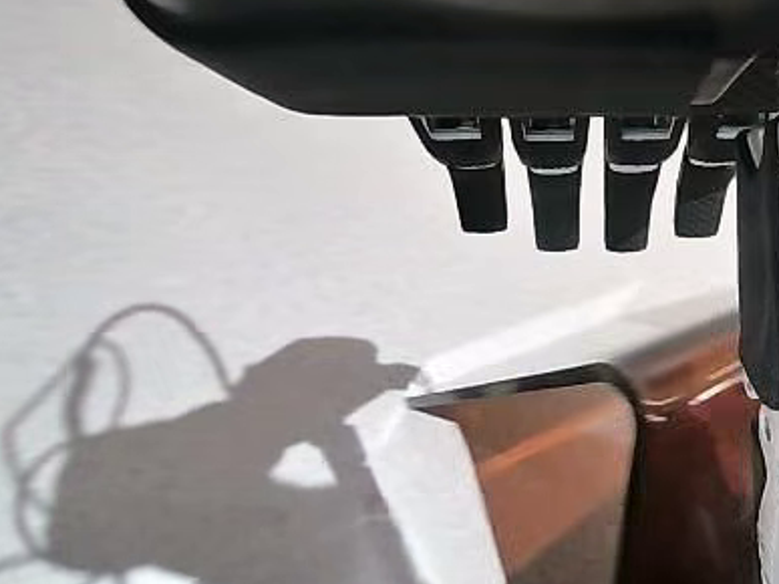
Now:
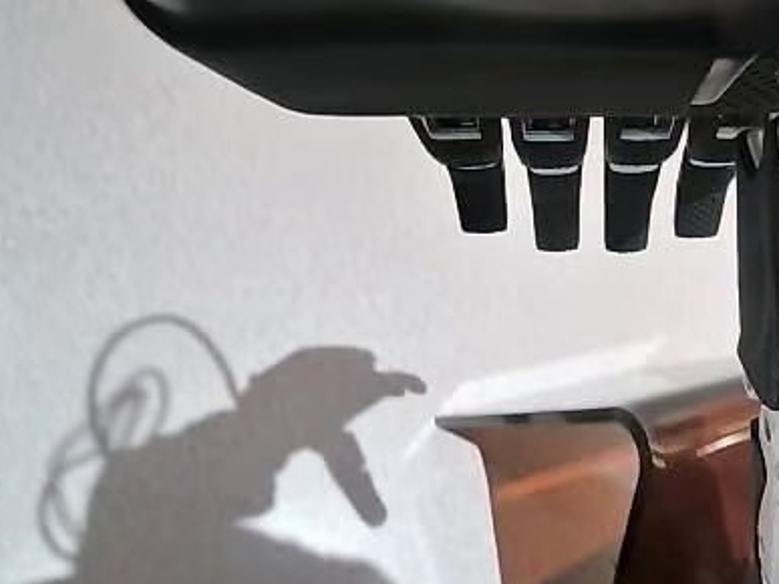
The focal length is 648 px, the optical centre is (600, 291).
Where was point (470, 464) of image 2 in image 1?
[449, 442]
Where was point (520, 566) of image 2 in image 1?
[515, 538]
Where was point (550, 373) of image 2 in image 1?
[520, 336]
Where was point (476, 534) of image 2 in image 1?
[464, 514]
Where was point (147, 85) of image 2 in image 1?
[15, 71]
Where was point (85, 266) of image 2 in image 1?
out of view
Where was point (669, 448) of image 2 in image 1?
[660, 400]
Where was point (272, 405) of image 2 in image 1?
[219, 411]
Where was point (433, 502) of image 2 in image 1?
[414, 488]
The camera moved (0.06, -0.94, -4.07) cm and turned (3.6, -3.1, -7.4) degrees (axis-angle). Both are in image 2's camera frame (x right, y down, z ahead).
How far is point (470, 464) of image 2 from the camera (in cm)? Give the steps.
In image 1: (449, 442)
Lens distortion: small
Corrected for the turn = (449, 442) rotated by (-3.6, 3.1, 7.4) degrees = (463, 465)
Disparity in x = 463 - 470 = -7 px, too small to triangulate
Estimated depth ≈ 63.1 cm
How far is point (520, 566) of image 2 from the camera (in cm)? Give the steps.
In image 1: (515, 538)
Lens distortion: small
Corrected for the turn = (515, 538) rotated by (-3.6, 3.1, 7.4) degrees = (514, 573)
Disparity in y = 573 - 566 = 7 px, too small to triangulate
Estimated depth ≈ 63.3 cm
